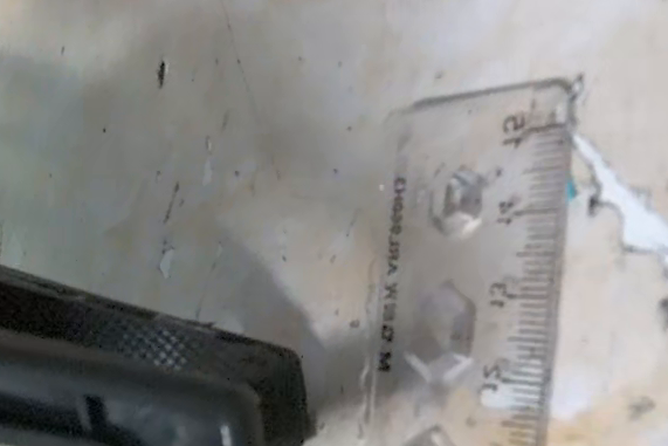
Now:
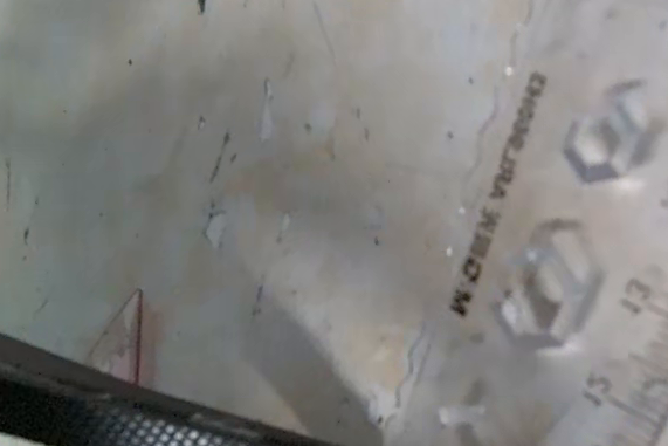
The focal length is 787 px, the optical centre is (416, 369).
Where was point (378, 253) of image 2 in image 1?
[284, 265]
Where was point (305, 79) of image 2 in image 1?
[235, 133]
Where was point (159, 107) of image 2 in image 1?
[126, 163]
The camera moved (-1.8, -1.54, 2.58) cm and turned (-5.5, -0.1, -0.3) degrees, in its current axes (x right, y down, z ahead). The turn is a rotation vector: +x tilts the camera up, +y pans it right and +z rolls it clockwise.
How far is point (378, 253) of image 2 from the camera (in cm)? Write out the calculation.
Same point in image 1: (284, 265)
Lens distortion: small, but non-square pixels can throw off triangulation
Depth by eye ~ 11.4 cm
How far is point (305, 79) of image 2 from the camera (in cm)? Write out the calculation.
Same point in image 1: (235, 133)
Lens distortion: small, but non-square pixels can throw off triangulation
Depth by eye ~ 12.8 cm
